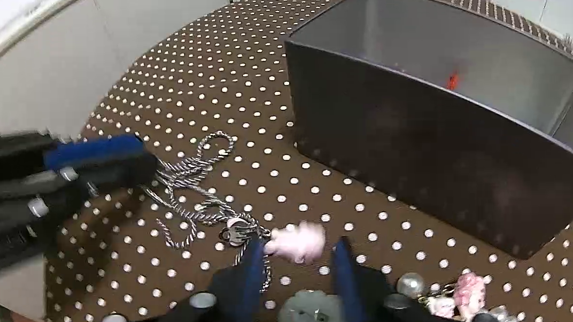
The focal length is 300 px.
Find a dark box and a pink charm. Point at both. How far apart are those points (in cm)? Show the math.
Dark box: at (505, 155), depth: about 8.6 cm
Pink charm: at (302, 243), depth: about 12.8 cm
Offset in the image plane: about 7.9 cm
Depth offset = 12.8 - 8.6 = 4.2 cm
Total distance = sqrt(offset in the image plane^2 + depth offset^2) = sqrt(7.9^2 + 4.2^2) = 8.9 cm
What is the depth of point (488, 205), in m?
0.106
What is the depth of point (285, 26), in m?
0.263
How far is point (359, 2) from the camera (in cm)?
15.2
